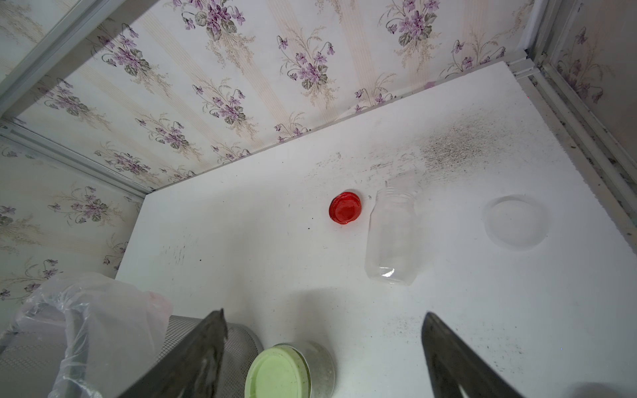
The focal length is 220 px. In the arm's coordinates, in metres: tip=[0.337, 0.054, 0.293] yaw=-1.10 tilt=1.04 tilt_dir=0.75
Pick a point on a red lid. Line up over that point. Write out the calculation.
Red lid: pixel (346, 206)
Going straight down, the gripper lands at: (404, 331)
Offset right in the picture ≈ -0.076 m
Offset up in the picture ≈ 0.201 m
Picture right, in the arm's axes = (cos(yaw), sin(yaw)) = (cos(-1.10), sin(-1.10)) = (0.454, -0.891)
Picture up, in the arm's axes = (-sin(yaw), cos(yaw)) = (0.891, 0.454)
Move = offset right × picture right + offset up × picture up = -0.076 × (0.454, -0.891) + 0.201 × (0.891, 0.454) = (0.145, 0.159) m
Target = tip + move = (0.337, 0.054) + (0.145, 0.159) = (0.482, 0.213) m
Distance to move = √(0.145² + 0.159²) = 0.215 m
Lined up already (within 0.02 m)? 0.215 ≥ 0.02, so no
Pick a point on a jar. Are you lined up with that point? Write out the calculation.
Jar: pixel (390, 264)
Going straight down, the gripper lands at: (404, 331)
Offset right in the picture ≈ -0.006 m
Offset up in the picture ≈ 0.088 m
Picture right, in the arm's axes = (cos(yaw), sin(yaw)) = (cos(-1.10), sin(-1.10)) = (0.454, -0.891)
Picture up, in the arm's axes = (-sin(yaw), cos(yaw)) = (0.891, 0.454)
Move = offset right × picture right + offset up × picture up = -0.006 × (0.454, -0.891) + 0.088 × (0.891, 0.454) = (0.076, 0.045) m
Target = tip + move = (0.337, 0.054) + (0.076, 0.045) = (0.413, 0.099) m
Distance to move = √(0.076² + 0.045²) = 0.088 m
Lined up (within 0.02 m)? 0.088 ≥ 0.02, so no
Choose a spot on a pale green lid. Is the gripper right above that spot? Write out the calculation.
Pale green lid: pixel (277, 377)
Going straight down, the gripper lands at: (404, 331)
Offset right in the picture ≈ -0.142 m
Offset up in the picture ≈ -0.047 m
Picture right, in the arm's axes = (cos(yaw), sin(yaw)) = (cos(-1.10), sin(-1.10)) = (0.454, -0.891)
Picture up, in the arm's axes = (-sin(yaw), cos(yaw)) = (0.891, 0.454)
Move = offset right × picture right + offset up × picture up = -0.142 × (0.454, -0.891) + (-0.047) × (0.891, 0.454) = (-0.106, 0.105) m
Target = tip + move = (0.337, 0.054) + (-0.106, 0.105) = (0.231, 0.159) m
Distance to move = √((-0.106)² + 0.105²) = 0.149 m
Lined up (within 0.02 m)? 0.149 ≥ 0.02, so no
